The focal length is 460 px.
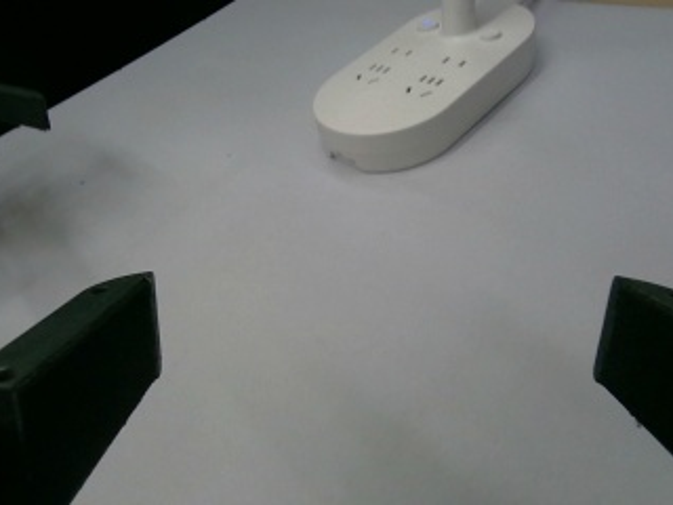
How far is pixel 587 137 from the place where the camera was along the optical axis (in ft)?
0.857

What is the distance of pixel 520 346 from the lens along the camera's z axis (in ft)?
0.630

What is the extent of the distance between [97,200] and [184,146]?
7.9 centimetres

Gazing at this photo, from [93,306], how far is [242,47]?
1.513 feet

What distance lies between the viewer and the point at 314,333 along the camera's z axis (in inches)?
8.73

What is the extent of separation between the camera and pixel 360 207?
271 mm

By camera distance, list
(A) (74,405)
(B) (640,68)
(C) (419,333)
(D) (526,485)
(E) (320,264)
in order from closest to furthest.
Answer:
1. (A) (74,405)
2. (D) (526,485)
3. (C) (419,333)
4. (E) (320,264)
5. (B) (640,68)

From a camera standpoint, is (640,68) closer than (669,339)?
No

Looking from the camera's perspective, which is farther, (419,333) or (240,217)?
(240,217)

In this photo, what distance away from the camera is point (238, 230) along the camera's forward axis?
0.285 meters

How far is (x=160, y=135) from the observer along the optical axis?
0.392 meters

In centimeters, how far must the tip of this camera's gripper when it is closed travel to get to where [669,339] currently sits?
6.1

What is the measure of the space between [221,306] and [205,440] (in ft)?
0.239

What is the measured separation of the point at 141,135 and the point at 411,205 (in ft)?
0.880

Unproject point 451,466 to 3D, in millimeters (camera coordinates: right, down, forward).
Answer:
(42, 79, 168)

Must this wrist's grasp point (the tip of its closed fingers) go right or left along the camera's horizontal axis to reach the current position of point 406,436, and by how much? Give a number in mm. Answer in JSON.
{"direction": "right", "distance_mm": 21}

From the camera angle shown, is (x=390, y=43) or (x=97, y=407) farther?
(x=390, y=43)

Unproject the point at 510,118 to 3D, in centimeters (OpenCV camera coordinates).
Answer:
(11.0, -8.5, 29.1)

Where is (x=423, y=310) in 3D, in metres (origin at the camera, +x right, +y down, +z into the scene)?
(0.041, 0.027, 0.215)

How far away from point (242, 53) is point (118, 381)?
453 mm

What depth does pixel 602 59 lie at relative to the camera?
30.9 centimetres

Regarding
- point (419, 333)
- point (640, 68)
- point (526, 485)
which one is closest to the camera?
point (526, 485)

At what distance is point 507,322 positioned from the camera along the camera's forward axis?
20.0 cm

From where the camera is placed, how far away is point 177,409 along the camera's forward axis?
213 mm

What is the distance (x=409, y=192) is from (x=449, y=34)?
0.128 meters

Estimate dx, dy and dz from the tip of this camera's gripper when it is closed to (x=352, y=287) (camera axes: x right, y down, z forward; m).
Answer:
(0.001, 0.011, 0.122)

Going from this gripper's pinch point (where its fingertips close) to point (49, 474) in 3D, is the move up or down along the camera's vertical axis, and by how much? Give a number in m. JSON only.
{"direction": "down", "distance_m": 0.024}
